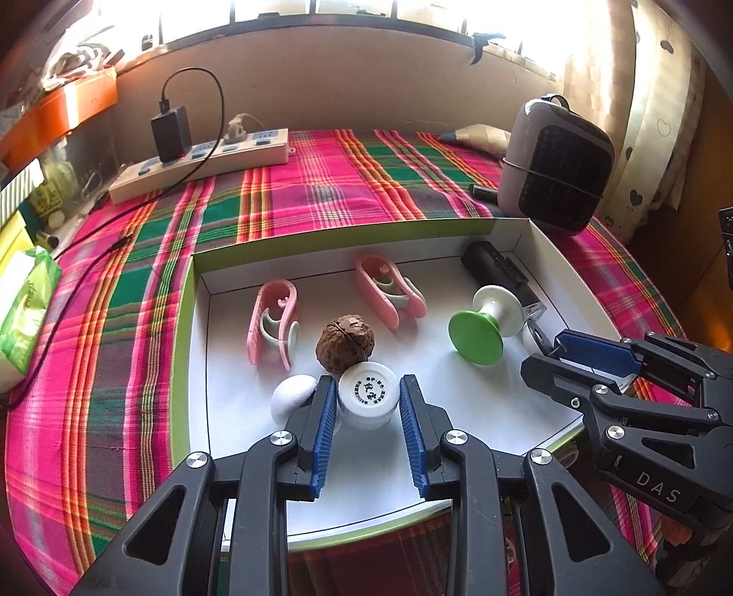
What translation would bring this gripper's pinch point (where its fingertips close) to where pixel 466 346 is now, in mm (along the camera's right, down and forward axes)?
(54, -16, 13)

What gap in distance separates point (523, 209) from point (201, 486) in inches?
11.68

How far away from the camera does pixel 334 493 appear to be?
10.3 centimetres

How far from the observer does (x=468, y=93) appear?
1.327ft

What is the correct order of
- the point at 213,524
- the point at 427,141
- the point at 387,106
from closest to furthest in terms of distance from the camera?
the point at 213,524 < the point at 427,141 < the point at 387,106

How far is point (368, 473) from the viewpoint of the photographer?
0.11 meters

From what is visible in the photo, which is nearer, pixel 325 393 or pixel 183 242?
pixel 325 393

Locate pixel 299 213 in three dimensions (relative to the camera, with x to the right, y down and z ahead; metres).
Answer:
(-0.055, -0.082, 0.221)

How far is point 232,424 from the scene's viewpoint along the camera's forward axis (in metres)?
0.12

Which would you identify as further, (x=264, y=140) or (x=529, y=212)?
(x=264, y=140)

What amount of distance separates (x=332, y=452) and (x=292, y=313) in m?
0.07

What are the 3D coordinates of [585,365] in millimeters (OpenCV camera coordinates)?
(134, 33, 132)

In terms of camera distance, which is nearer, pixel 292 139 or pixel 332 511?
pixel 332 511

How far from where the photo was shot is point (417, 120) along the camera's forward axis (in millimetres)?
449

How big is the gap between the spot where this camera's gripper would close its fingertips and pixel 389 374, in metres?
0.02

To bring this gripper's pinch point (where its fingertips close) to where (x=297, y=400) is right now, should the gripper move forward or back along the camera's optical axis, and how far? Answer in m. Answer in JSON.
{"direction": "back", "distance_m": 0.025}

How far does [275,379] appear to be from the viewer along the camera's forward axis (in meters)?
0.13

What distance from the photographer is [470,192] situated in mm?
281

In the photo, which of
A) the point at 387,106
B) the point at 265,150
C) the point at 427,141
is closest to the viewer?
the point at 265,150

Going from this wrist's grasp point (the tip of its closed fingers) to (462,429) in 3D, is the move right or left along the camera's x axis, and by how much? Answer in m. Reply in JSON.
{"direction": "right", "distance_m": 0.048}

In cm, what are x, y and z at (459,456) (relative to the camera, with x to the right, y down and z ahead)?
(2.7, 4.1, 7.0)

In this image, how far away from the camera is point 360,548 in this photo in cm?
8.9

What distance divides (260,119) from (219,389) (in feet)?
1.55

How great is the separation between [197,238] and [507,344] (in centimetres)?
24.3

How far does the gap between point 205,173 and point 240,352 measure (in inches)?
10.03

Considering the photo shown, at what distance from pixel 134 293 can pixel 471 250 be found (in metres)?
0.25

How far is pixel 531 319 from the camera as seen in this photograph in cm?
15.1
